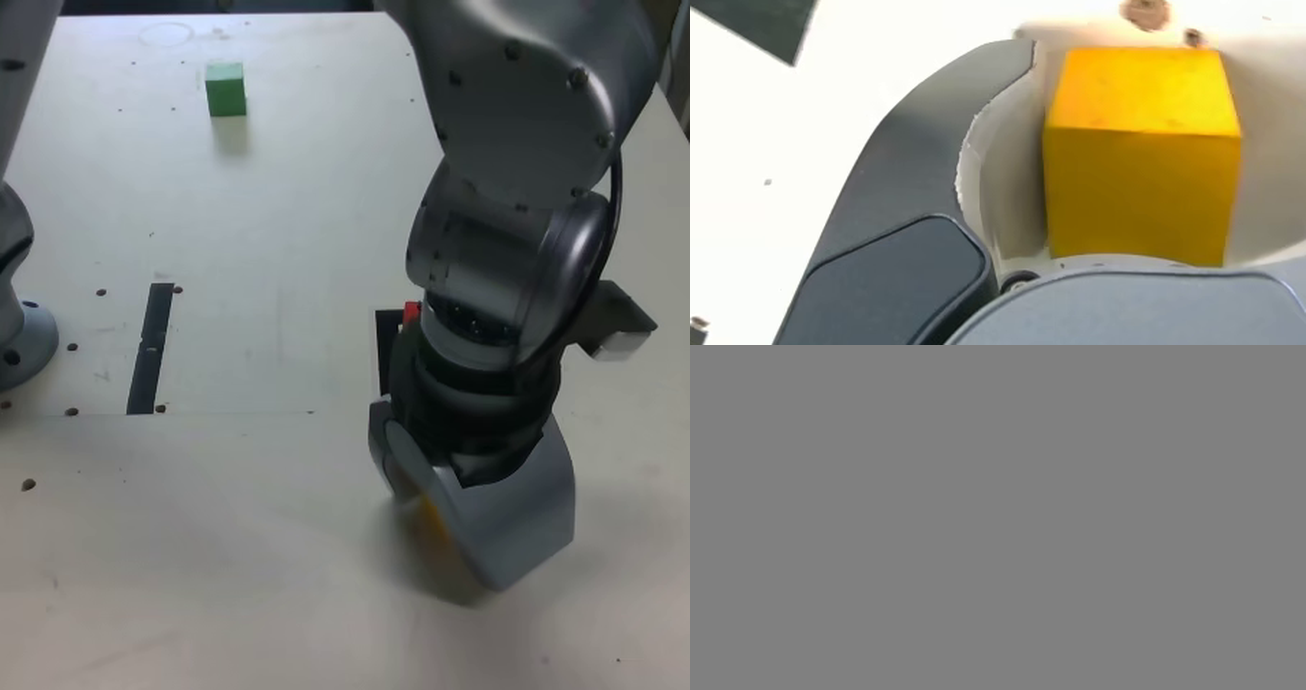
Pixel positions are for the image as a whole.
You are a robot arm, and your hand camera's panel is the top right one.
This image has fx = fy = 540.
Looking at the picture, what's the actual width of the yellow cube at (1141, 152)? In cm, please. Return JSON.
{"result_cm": 3.9}
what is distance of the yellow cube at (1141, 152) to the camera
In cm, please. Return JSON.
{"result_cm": 10.8}
